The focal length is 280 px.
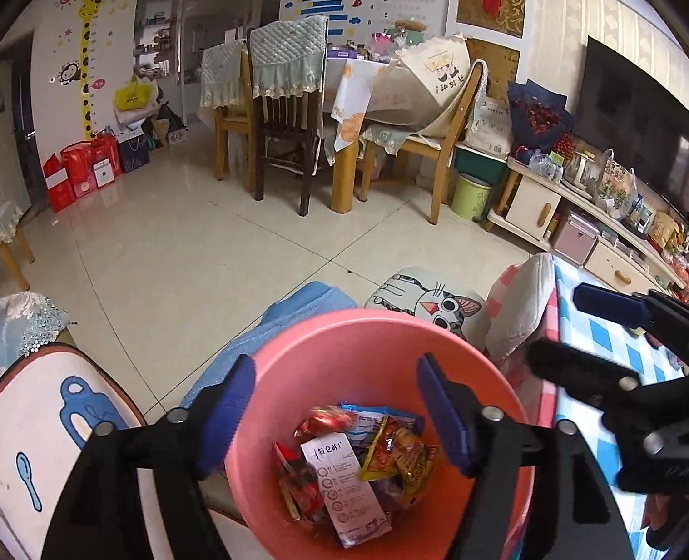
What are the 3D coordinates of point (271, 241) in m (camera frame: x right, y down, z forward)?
(-0.312, -0.167, 1.171)

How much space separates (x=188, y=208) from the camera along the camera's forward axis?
4.459 feet

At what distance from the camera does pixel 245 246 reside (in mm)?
1128

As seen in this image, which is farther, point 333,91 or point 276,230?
point 276,230

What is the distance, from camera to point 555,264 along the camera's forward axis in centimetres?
43.7

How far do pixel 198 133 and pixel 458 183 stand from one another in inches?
116.27

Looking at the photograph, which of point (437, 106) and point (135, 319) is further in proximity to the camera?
point (437, 106)

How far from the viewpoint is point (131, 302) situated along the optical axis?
2.680 feet

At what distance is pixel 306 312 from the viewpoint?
0.280m

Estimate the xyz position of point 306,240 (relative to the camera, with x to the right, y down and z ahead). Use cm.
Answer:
(-16.2, -17.1, 119.6)

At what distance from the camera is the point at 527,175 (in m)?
1.134

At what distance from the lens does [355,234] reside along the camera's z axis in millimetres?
1267

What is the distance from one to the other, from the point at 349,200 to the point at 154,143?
7.809 ft

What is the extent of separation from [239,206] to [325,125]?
0.631 meters

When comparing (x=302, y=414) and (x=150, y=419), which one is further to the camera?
(x=150, y=419)

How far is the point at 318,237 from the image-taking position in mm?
1224

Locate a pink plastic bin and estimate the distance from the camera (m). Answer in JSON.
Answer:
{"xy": [328, 350], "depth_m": 0.225}

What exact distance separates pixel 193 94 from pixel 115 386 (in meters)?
4.486
